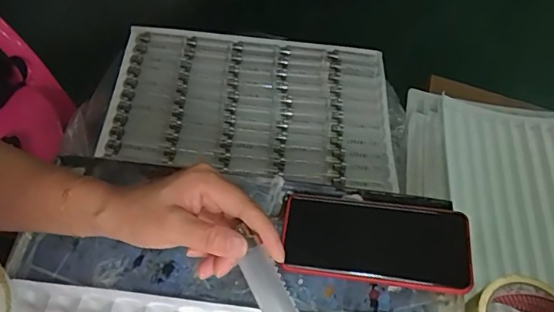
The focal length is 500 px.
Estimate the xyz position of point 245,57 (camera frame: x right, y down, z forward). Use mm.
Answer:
(-58, -180, 908)

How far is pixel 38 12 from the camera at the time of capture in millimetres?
2101

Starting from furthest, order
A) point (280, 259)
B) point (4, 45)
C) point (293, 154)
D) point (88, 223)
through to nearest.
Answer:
point (4, 45)
point (293, 154)
point (88, 223)
point (280, 259)

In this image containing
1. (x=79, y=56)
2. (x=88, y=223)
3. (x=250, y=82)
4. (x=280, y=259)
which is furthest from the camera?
(x=79, y=56)

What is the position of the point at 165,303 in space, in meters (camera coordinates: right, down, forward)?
(-0.092, 0.121, 0.405)

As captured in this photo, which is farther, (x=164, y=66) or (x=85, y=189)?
(x=164, y=66)

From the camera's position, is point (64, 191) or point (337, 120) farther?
point (337, 120)

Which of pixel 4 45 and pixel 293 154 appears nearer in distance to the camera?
pixel 293 154

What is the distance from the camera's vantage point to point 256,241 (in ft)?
1.039

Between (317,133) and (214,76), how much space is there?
21.1 centimetres

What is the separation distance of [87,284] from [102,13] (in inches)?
75.81

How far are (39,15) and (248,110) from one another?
5.498 feet

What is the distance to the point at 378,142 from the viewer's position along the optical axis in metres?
0.825

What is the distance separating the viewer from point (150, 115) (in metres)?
0.811

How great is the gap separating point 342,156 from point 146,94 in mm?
344

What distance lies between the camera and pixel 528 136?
88.5cm

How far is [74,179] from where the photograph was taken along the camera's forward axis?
1.175 ft

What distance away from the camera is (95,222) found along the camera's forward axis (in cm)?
34.5

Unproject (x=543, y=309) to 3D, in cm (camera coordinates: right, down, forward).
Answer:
(24.9, 14.3, 47.0)

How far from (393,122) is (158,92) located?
16.32 inches

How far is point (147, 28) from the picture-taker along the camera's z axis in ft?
2.952

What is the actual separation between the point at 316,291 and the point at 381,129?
479 millimetres

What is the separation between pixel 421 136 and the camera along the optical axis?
95.8 cm
